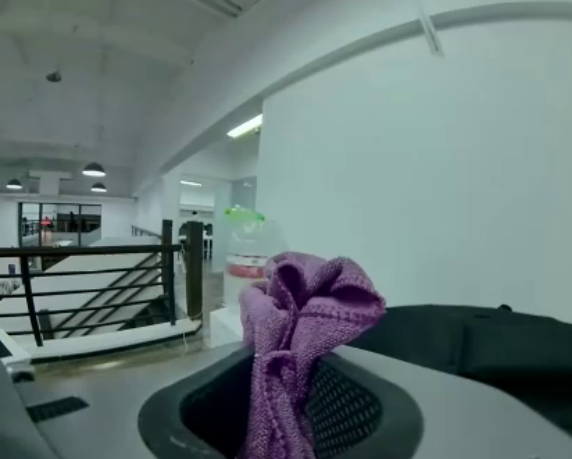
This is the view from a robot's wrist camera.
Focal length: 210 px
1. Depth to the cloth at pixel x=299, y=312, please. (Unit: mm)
99 mm, roughly.
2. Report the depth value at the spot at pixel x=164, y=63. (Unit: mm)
Close to 2145 mm.
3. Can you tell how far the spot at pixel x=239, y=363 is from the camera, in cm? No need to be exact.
Its depth is about 8 cm.
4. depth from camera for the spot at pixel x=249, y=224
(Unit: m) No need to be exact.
Maybe 0.89 m.
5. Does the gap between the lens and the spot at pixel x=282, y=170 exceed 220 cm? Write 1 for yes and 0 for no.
0
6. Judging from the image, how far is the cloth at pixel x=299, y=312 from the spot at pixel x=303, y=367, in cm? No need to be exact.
My estimate is 3 cm.
